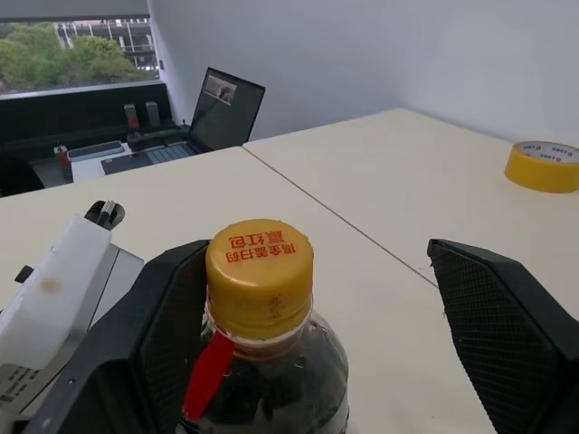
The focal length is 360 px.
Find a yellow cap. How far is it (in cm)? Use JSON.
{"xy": [260, 259], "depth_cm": 8.5}
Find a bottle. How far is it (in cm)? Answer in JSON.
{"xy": [270, 375], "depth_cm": 9.9}
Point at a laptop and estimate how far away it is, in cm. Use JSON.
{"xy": [230, 99], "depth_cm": 87.6}
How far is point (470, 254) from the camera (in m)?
0.08
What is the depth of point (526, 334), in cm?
6.4
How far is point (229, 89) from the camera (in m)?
0.88
